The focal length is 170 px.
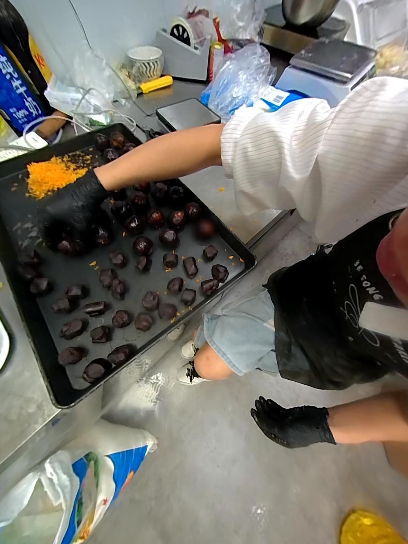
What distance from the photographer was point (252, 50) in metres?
0.484

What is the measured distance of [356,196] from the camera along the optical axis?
20.6cm

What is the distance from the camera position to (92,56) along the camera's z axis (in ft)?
1.641

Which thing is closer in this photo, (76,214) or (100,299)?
(76,214)

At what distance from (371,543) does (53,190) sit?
1632 mm

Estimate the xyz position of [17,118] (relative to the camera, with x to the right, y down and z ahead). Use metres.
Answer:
(-0.533, -0.439, 0.494)

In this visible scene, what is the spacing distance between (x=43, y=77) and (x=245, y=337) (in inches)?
36.03

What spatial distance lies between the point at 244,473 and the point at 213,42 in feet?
5.687

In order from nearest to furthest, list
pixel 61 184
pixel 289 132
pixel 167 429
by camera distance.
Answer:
1. pixel 289 132
2. pixel 61 184
3. pixel 167 429

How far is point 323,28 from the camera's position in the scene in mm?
720

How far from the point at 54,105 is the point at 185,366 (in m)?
1.097

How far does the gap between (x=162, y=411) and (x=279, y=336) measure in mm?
768

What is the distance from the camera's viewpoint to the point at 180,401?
2.917 ft

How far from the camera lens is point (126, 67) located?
589 millimetres

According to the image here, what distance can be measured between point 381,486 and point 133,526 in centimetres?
111.1

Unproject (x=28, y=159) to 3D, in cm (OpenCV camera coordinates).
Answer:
(-47.3, -30.3, 46.6)

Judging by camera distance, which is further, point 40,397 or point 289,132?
point 40,397

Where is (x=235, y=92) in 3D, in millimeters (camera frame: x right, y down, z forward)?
(90, -507, 490)

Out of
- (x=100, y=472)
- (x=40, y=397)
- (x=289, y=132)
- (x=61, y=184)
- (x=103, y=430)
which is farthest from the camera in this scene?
(x=103, y=430)

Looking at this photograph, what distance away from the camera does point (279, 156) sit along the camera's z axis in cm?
24.3

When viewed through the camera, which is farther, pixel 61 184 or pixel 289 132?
pixel 61 184

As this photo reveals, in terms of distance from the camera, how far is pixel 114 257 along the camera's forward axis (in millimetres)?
339

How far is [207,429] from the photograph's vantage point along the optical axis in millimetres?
835
